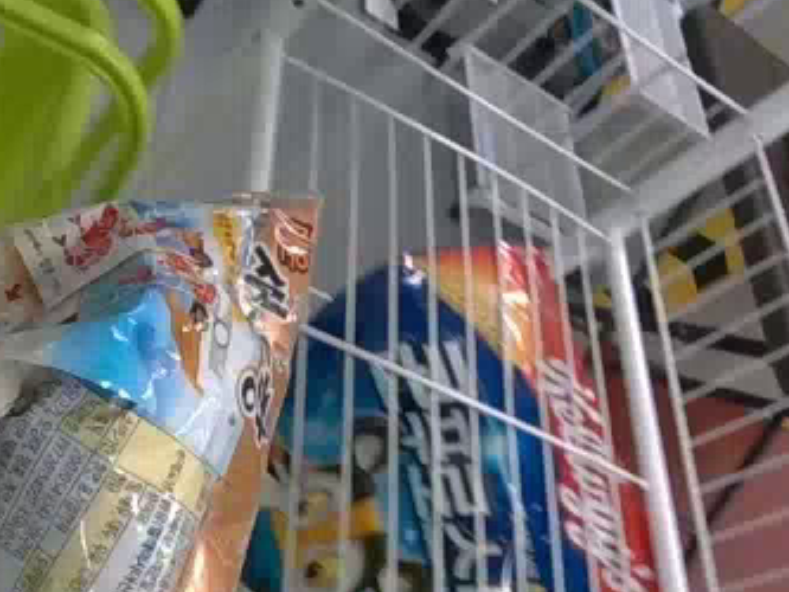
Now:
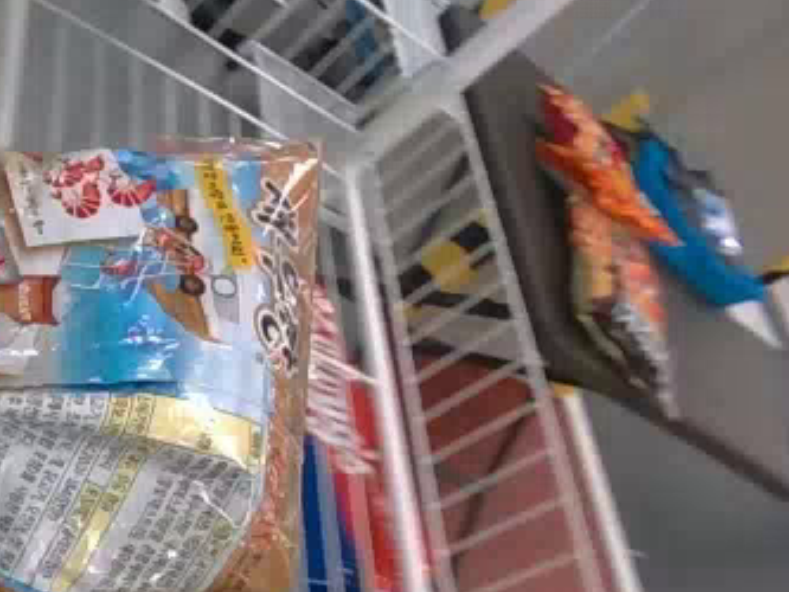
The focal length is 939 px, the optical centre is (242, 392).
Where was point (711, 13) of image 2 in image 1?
out of view
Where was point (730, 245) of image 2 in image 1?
out of view
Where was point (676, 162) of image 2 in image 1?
out of view
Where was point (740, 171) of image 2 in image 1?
out of view
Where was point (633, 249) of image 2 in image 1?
out of view
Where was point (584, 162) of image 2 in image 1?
out of view
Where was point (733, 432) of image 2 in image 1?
out of view
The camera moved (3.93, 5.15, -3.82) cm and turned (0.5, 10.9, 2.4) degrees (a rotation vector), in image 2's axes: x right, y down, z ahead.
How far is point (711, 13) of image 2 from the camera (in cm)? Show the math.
In image 1: out of view, so can't triangulate
Estimated depth ≈ 183.6 cm
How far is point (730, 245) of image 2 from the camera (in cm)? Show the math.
In image 1: out of view, so can't triangulate
Estimated depth ≈ 170.5 cm
